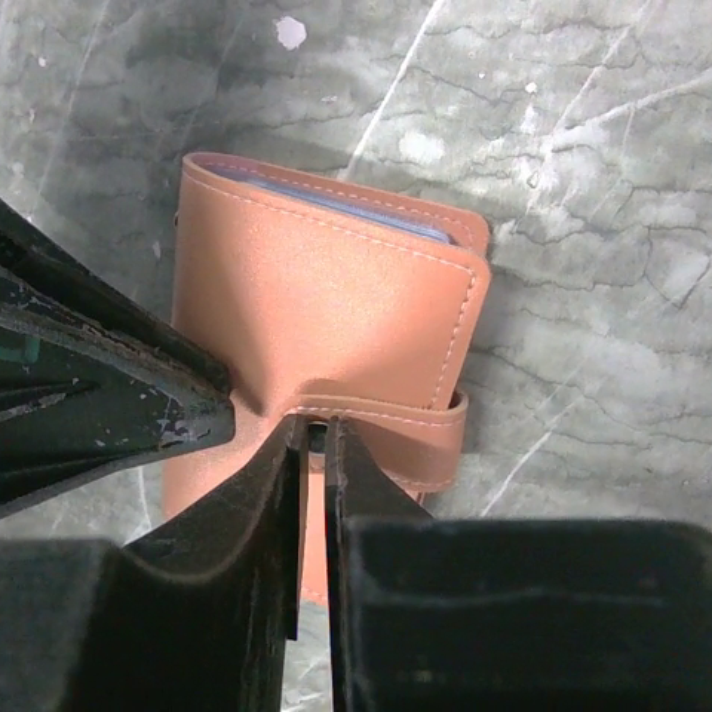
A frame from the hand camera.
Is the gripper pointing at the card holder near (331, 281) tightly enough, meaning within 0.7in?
Nope.
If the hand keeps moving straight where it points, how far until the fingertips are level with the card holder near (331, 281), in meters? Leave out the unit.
0.021
